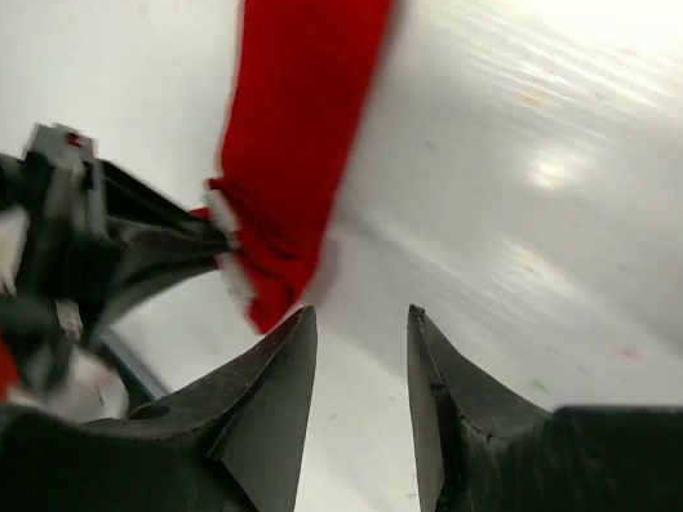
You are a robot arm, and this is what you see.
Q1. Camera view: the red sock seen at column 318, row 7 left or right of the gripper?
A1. left

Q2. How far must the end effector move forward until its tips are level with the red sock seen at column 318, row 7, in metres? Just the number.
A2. 0.13

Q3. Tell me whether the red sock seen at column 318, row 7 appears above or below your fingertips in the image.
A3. above

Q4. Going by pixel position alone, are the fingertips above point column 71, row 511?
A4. yes

